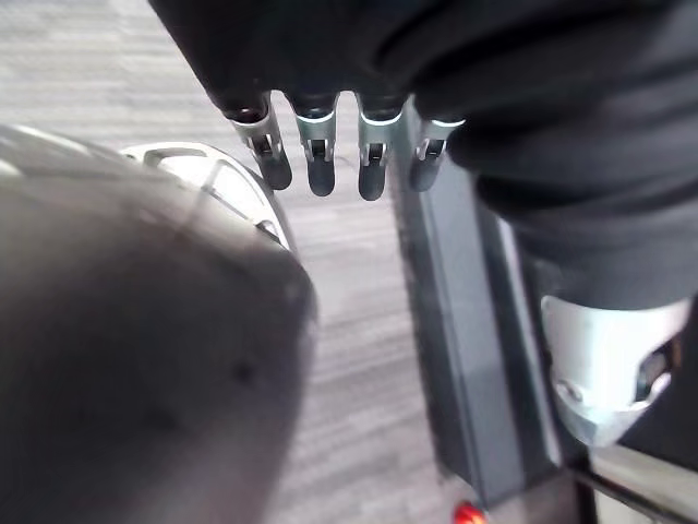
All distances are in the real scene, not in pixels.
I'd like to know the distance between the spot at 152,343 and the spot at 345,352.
549 mm
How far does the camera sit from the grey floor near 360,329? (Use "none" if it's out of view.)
638 mm
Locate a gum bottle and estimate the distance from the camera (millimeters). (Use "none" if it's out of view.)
none
